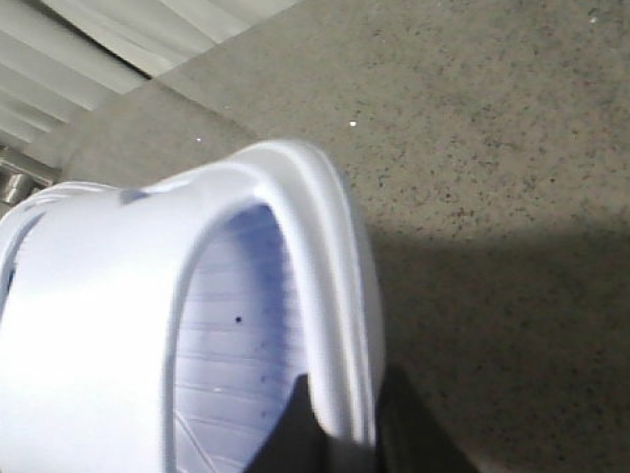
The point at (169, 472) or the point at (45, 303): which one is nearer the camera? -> the point at (169, 472)
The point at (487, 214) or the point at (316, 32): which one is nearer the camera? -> the point at (487, 214)
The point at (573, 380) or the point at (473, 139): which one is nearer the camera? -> the point at (573, 380)
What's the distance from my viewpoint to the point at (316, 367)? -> 0.10 meters
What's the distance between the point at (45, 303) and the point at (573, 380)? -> 0.20 meters
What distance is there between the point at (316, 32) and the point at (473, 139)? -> 0.28 meters
